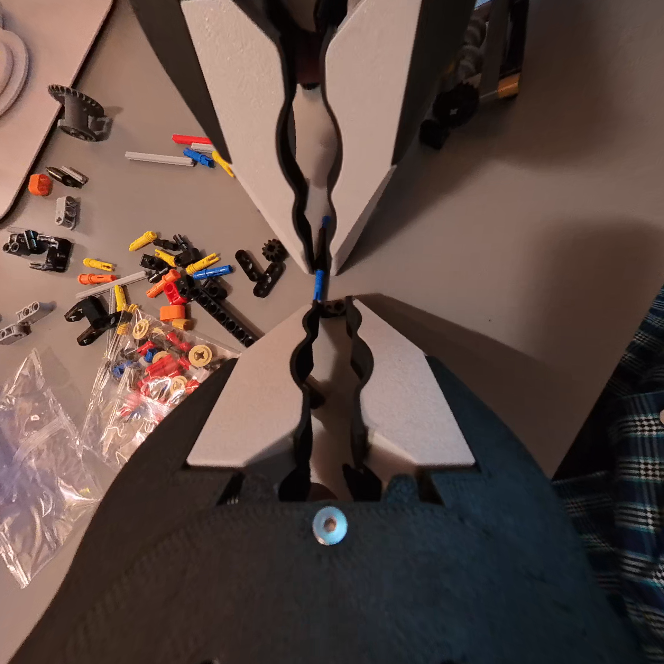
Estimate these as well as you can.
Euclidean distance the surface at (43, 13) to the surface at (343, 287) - 35.2 cm
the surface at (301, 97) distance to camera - 17.7 cm
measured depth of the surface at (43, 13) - 23.1 cm
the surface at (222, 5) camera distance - 7.4 cm
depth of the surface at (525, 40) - 13.7 cm
